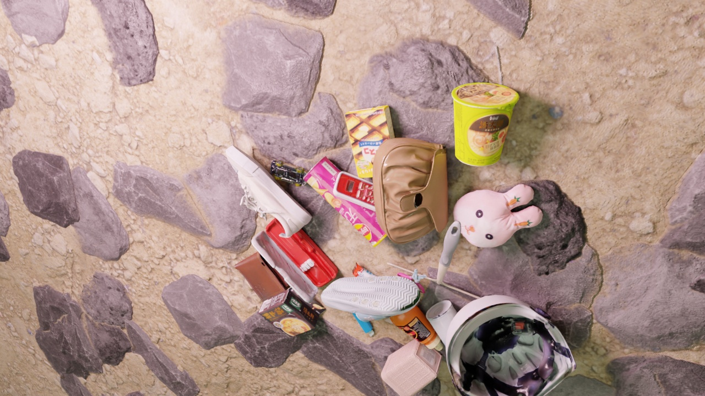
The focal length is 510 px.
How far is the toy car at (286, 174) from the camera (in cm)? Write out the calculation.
Edges: (270, 167), (304, 178)
Physical size across the line of sight ≈ 7.9 cm
Size in the image = √((304 - 270)² + (178 - 167)²) = 36 px
Depth = focal length · physical size / size in the image = 510 · 7.9 / 36 = 111.9 cm
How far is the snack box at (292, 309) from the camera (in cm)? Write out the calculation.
Edges: (271, 297), (309, 330)
Physical size across the line of sight ≈ 12.8 cm
Size in the image = √((309 - 271)² + (330 - 297)²) = 50 px
Depth = focal length · physical size / size in the image = 510 · 12.8 / 50 = 130.6 cm
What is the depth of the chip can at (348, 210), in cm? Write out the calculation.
Edges: (312, 167), (386, 237)
Physical size across the line of sight ≈ 21.6 cm
Size in the image = √((386 - 312)² + (237 - 167)²) = 102 px
Depth = focal length · physical size / size in the image = 510 · 21.6 / 102 = 108.0 cm
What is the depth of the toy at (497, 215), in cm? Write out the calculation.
Edges: (454, 220), (533, 190)
Physical size across the line of sight ≈ 16.3 cm
Size in the image = √((533 - 454)² + (220 - 190)²) = 85 px
Depth = focal length · physical size / size in the image = 510 · 16.3 / 85 = 97.8 cm
